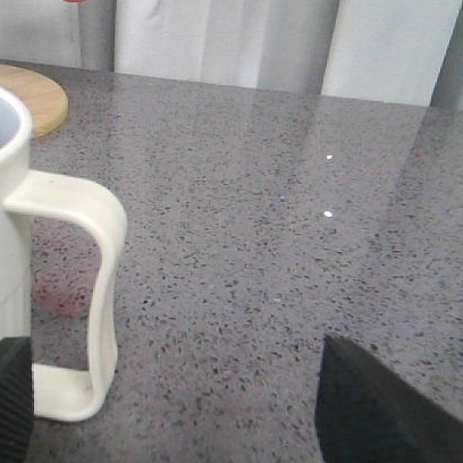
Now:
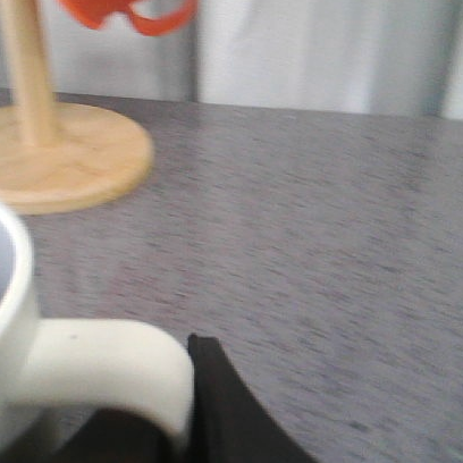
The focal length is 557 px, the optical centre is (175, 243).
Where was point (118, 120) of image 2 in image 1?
[38, 79]
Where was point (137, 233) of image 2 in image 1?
[51, 163]
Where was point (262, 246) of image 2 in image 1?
[157, 176]
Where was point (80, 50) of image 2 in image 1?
[4, 19]
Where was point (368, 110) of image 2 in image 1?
[257, 86]
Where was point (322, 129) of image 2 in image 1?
[218, 98]
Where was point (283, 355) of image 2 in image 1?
[163, 245]
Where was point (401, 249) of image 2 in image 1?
[267, 181]
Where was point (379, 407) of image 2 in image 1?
[232, 276]
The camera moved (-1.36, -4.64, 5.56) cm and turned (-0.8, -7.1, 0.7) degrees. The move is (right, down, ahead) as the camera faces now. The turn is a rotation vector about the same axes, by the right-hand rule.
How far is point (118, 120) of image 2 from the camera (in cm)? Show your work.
Match in image 1: (38, 79)
Lens distortion: small
With the camera's turn undone = (38, 79) rotated by (0.8, 7.1, -0.7) degrees = (107, 76)
Disparity in y = 76 - 120 = -44 px
Pixels from centre = 76 - 243 = -167 px
Depth = (focal length × move down - pixels from centre × move ahead) / disparity = (557 × (-4.64) - (-167) × 5.56) / (-44) = (-2584.48 - (-928.52)) / (-44) = -1655.96 / (-44) = 37.6 cm
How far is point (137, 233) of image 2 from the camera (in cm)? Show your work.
Match in image 1: (51, 163)
Lens distortion: small
With the camera's turn undone = (51, 163) rotated by (0.8, 7.1, -0.7) degrees = (121, 158)
Disparity in y = 158 - 233 = -75 px
Pixels from centre = 158 - 243 = -85 px
Depth = (focal length × move down - pixels from centre × move ahead) / disparity = (557 × (-4.64) - (-85) × 5.56) / (-75) = (-2584.48 - (-472.6)) / (-75) = -2111.88 / (-75) = 28.2 cm
